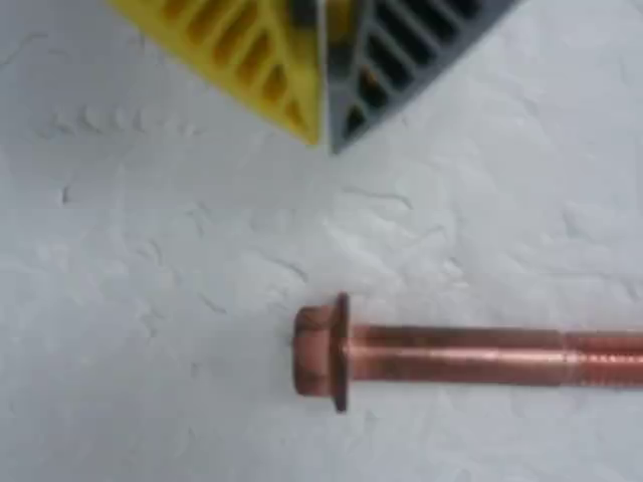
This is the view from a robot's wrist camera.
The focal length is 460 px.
Q1. What's the camera depth reading for the spot at pixel x=513, y=395?
[1] 8 cm
[2] 15 cm
A1. 2

Q2. what depth is the spot at pixel x=383, y=394 at
[1] 32 cm
[2] 3 cm
[3] 15 cm
[4] 7 cm
A2. 3

Q3. What is the distance between the spot at pixel x=513, y=395 and the spot at pixel x=383, y=394, measured point to point?
[1] 4 cm
[2] 2 cm
A3. 1

